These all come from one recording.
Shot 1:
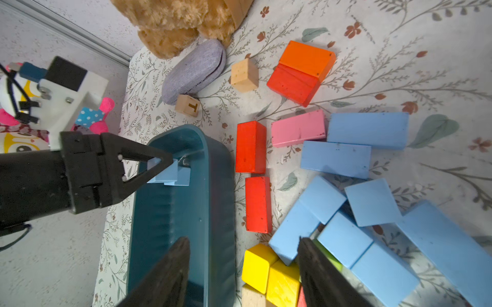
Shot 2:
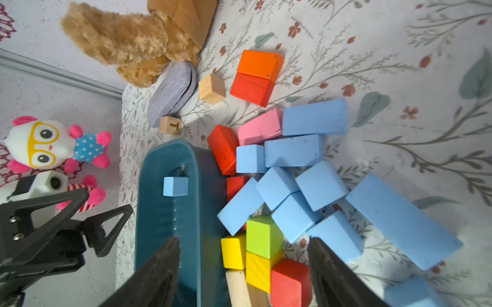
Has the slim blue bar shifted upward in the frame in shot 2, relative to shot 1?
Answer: No
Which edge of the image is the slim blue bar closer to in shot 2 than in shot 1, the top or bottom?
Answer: Bottom
